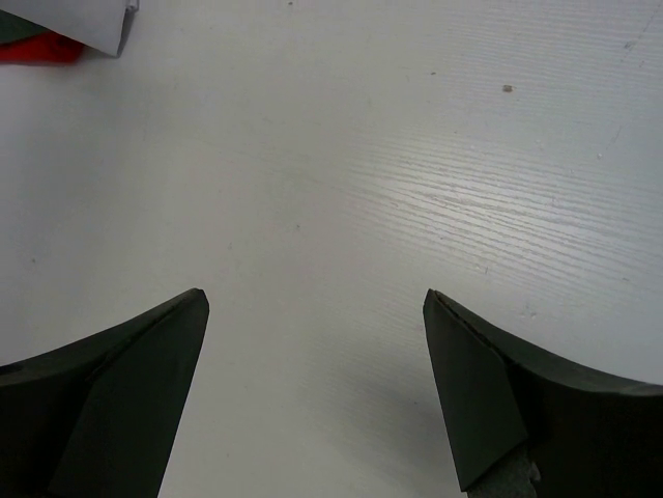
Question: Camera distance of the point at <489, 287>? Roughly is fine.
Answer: approximately 28 cm

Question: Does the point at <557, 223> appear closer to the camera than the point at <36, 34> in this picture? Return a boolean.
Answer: true

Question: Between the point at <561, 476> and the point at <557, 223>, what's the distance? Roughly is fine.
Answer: approximately 23 cm

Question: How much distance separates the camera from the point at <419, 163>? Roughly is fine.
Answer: approximately 30 cm

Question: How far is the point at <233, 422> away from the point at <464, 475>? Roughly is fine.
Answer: approximately 28 cm

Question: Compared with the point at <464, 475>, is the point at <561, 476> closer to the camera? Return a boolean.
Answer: true

